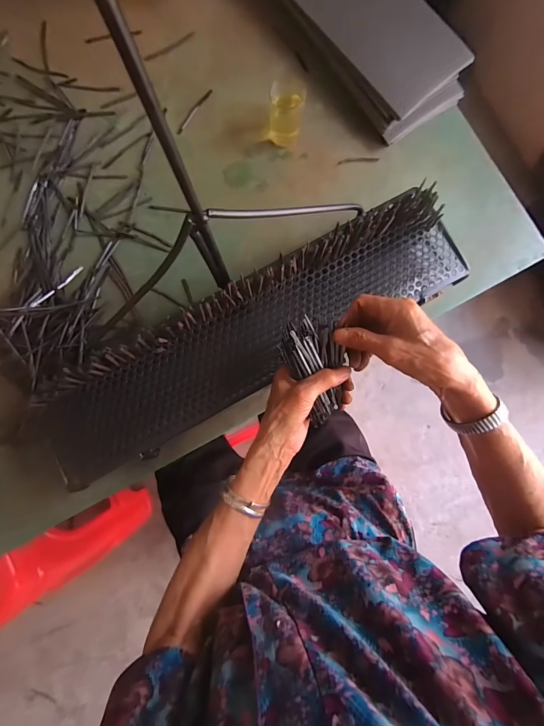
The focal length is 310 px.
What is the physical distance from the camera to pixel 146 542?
102.0cm

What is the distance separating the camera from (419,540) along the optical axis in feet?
3.590

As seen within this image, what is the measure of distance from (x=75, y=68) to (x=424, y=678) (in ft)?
2.937

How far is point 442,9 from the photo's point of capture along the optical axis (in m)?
1.048

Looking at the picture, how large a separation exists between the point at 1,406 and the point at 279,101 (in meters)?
0.637

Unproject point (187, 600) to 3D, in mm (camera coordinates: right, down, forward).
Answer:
(-87, 244, 323)

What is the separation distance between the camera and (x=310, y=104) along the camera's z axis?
0.525 meters

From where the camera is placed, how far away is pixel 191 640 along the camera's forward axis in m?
0.311

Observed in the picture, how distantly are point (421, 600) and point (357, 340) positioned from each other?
0.240m

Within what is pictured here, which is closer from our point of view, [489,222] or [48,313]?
[48,313]

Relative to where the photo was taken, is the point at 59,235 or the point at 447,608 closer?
the point at 447,608

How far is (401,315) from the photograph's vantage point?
1.002ft

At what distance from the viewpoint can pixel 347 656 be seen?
0.228 m

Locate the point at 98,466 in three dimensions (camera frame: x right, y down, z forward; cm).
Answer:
(-22.2, 13.3, 40.2)

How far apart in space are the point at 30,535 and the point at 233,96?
2.571 ft

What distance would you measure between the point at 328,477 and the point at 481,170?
0.570 m

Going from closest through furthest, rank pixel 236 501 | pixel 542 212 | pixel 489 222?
1. pixel 236 501
2. pixel 489 222
3. pixel 542 212

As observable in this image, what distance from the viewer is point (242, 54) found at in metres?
0.550

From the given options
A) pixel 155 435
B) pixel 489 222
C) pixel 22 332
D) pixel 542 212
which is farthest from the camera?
pixel 542 212

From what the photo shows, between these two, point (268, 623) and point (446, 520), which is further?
point (446, 520)

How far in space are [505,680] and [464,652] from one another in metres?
0.028

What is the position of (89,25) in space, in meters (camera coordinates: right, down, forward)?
(-0.316, -0.583, 0.542)

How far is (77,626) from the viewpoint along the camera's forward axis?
1.000 meters
